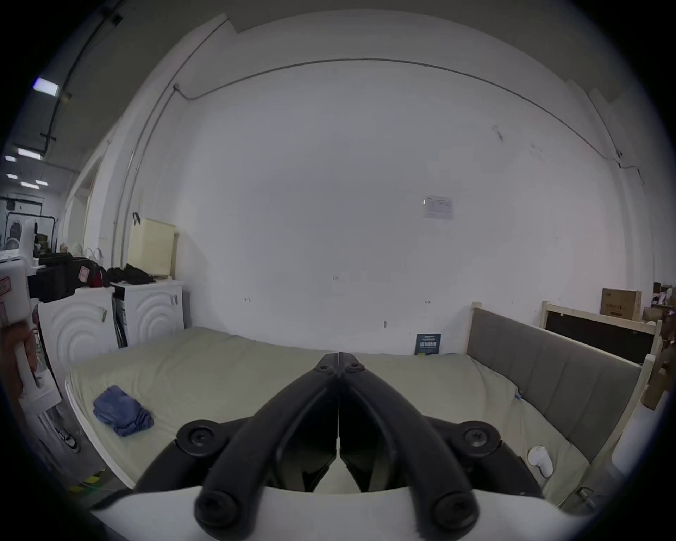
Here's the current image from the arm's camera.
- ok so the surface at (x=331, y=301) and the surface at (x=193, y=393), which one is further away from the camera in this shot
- the surface at (x=331, y=301)
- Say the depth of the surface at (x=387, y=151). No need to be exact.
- about 1.3m
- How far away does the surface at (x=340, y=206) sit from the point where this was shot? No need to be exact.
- about 1.3m
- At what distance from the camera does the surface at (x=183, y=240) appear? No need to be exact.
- about 1.4m
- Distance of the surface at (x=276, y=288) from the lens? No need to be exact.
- about 1.3m
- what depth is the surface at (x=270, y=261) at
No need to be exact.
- about 1.3m
